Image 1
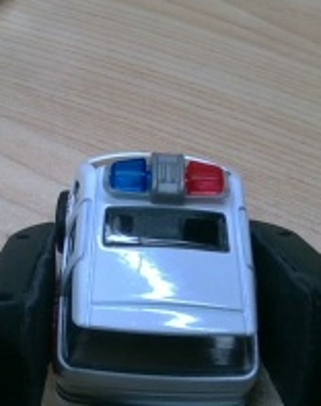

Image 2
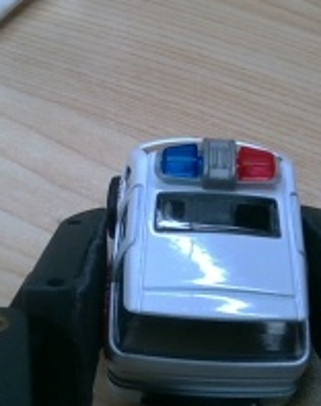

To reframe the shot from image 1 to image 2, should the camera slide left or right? Left
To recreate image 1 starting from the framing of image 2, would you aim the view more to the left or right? Right
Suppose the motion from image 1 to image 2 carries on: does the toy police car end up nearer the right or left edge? Right
